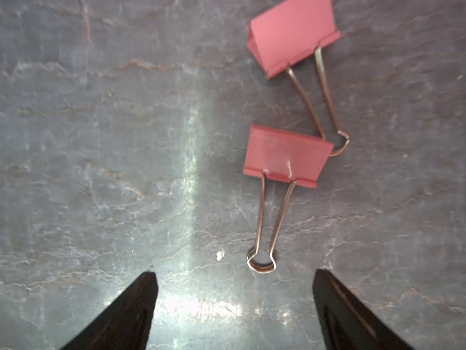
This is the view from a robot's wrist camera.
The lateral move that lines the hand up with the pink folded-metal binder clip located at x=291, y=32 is 3.5 centimetres to the right.
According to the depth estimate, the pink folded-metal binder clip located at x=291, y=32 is 12.0 centimetres from the camera.
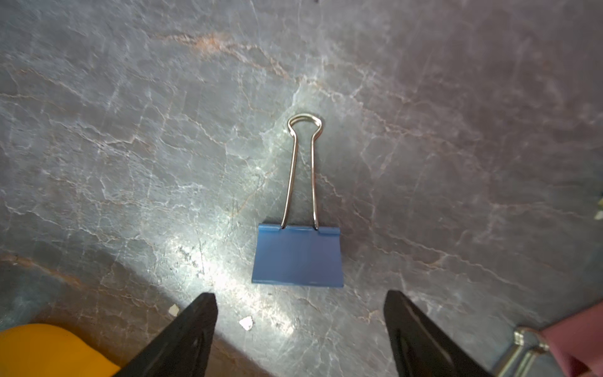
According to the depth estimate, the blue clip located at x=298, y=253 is 12.6 centimetres from the camera.
